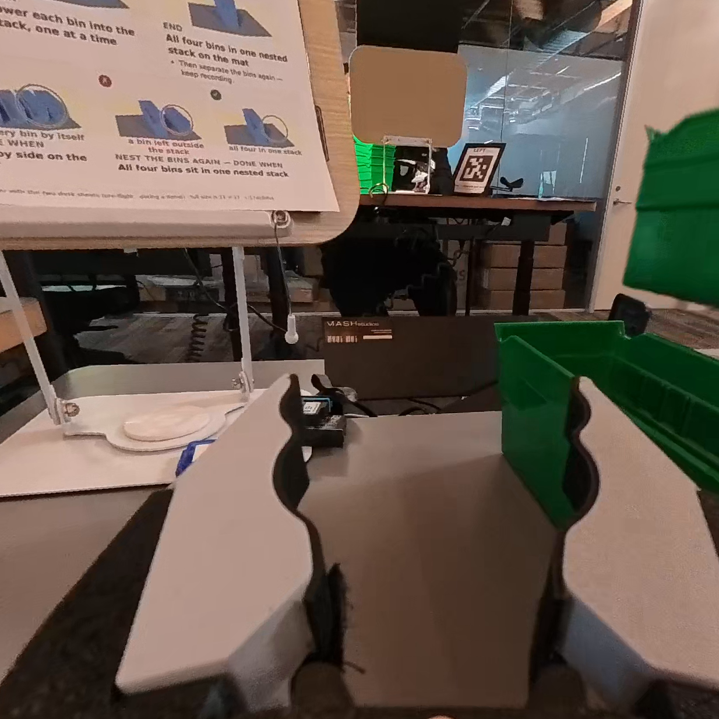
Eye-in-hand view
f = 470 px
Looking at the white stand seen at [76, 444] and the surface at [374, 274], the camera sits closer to the white stand seen at [76, 444].
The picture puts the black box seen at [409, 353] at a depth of 54 cm.
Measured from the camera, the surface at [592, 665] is 6 cm away.
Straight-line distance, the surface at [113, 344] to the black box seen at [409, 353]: 298 cm.
